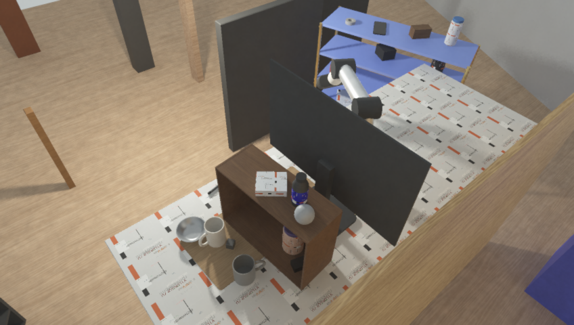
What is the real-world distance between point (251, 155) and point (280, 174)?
14.2 cm

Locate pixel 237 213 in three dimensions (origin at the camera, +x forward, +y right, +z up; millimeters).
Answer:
(1432, -184, -189)

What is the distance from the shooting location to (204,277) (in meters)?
1.264

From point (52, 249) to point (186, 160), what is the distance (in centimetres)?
100.8

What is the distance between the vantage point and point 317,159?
1297 mm

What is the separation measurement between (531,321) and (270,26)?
2.273 m

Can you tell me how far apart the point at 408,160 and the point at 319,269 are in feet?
1.647

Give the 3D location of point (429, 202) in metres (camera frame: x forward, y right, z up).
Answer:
(1.507, 0.556, -0.154)

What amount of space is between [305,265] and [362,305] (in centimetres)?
31.8

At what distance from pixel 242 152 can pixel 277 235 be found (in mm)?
331

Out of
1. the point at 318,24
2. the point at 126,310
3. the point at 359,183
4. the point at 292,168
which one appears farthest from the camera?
the point at 318,24

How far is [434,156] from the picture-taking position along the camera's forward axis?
1.684 m

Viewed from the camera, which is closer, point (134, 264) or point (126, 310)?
point (134, 264)

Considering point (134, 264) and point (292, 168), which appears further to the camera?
point (292, 168)

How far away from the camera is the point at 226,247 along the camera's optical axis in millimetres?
1331

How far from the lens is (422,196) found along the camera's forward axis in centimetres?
152.5

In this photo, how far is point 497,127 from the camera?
5.998 feet

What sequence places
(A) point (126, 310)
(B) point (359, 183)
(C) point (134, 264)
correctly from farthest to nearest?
1. (A) point (126, 310)
2. (C) point (134, 264)
3. (B) point (359, 183)

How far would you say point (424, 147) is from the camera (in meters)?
1.720

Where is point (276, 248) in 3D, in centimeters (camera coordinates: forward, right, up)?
(133.5, -3.6, -29.8)

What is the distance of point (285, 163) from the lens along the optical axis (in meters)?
1.626

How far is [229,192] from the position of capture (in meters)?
1.342
